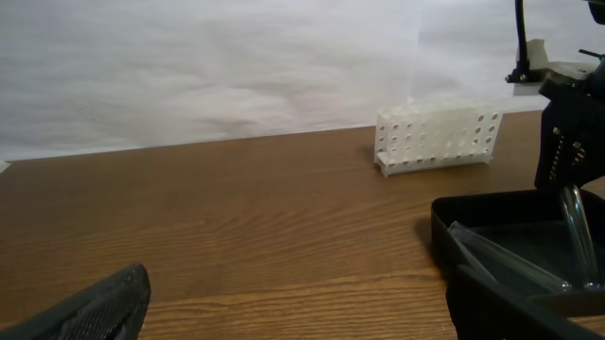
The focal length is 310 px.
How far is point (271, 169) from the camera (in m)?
0.511
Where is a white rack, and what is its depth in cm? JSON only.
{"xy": [431, 135], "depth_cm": 45.3}
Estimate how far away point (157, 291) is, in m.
0.309
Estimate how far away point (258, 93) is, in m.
0.590
